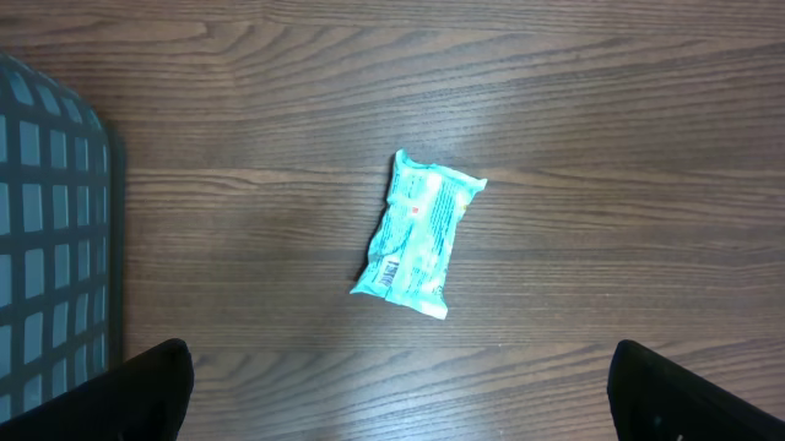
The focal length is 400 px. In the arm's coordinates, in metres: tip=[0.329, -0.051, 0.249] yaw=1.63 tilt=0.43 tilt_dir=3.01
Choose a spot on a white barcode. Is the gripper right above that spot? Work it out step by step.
White barcode: pixel (390, 268)
Spot straight below the gripper: (367, 252)
Error right in the image ≈ 0.019 m
Error up in the image ≈ -0.012 m
Image right, in the arm's axes = (cos(yaw), sin(yaw)) = (cos(1.63), sin(1.63)) = (-0.059, 0.998)
Image up, in the arm's axes = (-sin(yaw), cos(yaw)) = (-0.998, -0.059)
Move = error right × image right + error up × image up = 0.019 × (-0.059, 0.998) + (-0.012) × (-0.998, -0.059) = (0.011, 0.020) m
New position = tip + move = (0.329, -0.051) + (0.011, 0.020) = (0.340, -0.031) m
Distance to move = √(0.011² + 0.020²) = 0.023 m
Lined up (within 0.02 m)? 0.023 ≥ 0.02, so no
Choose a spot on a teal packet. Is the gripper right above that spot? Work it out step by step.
Teal packet: pixel (432, 194)
Spot straight below the gripper: (367, 252)
Error right in the image ≈ 0.053 m
Error up in the image ≈ 0.050 m
Image right, in the arm's axes = (cos(yaw), sin(yaw)) = (cos(1.63), sin(1.63)) = (-0.059, 0.998)
Image up, in the arm's axes = (-sin(yaw), cos(yaw)) = (-0.998, -0.059)
Move = error right × image right + error up × image up = 0.053 × (-0.059, 0.998) + 0.050 × (-0.998, -0.059) = (-0.053, 0.050) m
New position = tip + move = (0.329, -0.051) + (-0.053, 0.050) = (0.276, -0.001) m
Distance to move = √((-0.053)² + 0.050²) = 0.073 m
Lined up (within 0.02 m)? 0.073 ≥ 0.02, so no
